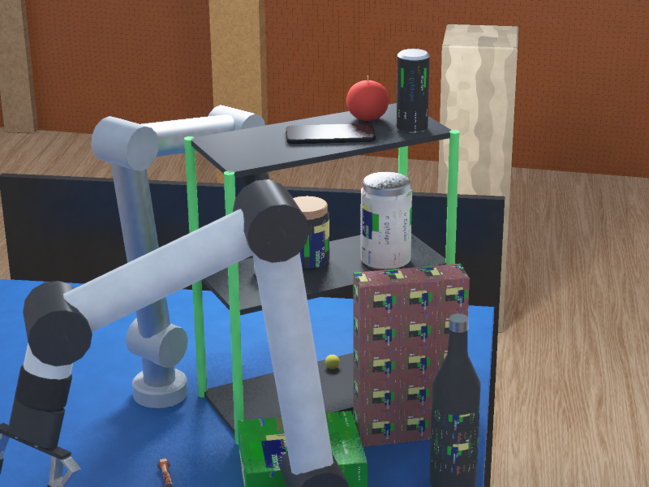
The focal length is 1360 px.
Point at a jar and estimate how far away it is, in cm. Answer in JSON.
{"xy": [386, 221], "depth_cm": 231.0}
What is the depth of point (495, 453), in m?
3.42
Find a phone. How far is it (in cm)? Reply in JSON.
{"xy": [330, 133], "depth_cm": 225.5}
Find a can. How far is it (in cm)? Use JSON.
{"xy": [413, 91], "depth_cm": 223.8}
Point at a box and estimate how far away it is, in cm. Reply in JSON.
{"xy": [401, 347], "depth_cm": 224.3}
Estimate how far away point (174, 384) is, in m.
2.44
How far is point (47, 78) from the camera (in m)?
5.52
